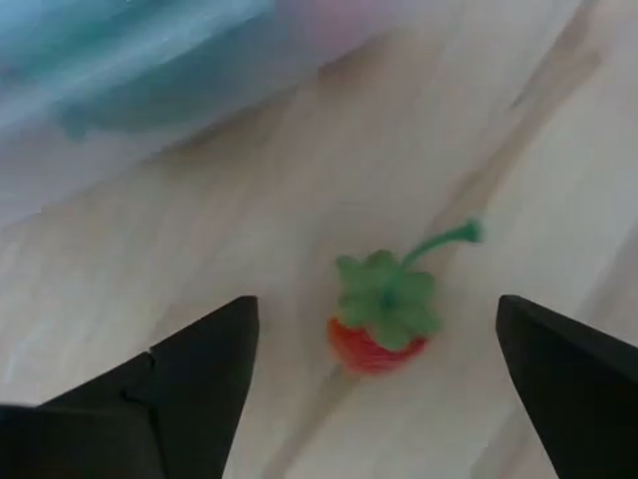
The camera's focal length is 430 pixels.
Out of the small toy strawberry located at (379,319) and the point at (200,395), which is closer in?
point at (200,395)

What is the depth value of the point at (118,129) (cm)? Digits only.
11.9

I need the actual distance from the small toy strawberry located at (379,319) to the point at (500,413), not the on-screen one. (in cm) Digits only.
4.5

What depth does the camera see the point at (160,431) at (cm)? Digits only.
6.2

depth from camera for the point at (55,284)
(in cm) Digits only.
12.0

